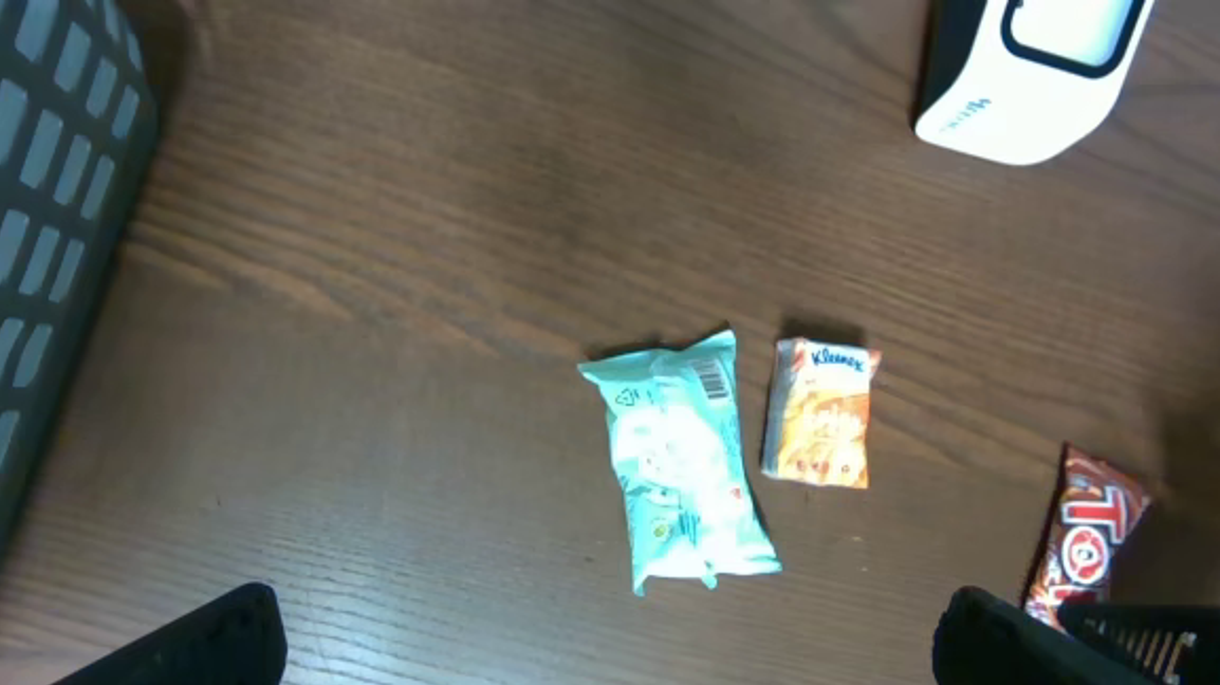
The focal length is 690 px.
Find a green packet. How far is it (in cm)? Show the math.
Pixel: (669, 390)
Endpoints: (656, 349), (710, 586)
Apparent span = sqrt((710 - 656)^2 + (586 - 349)^2) = 243 px
Physical span: about 12.2 cm
Depth = focal length * physical span / apparent span = 690 * 12.2 / 243 = 34.6 cm
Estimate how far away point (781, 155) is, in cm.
38.7
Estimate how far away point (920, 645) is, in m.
0.39
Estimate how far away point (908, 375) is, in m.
0.40
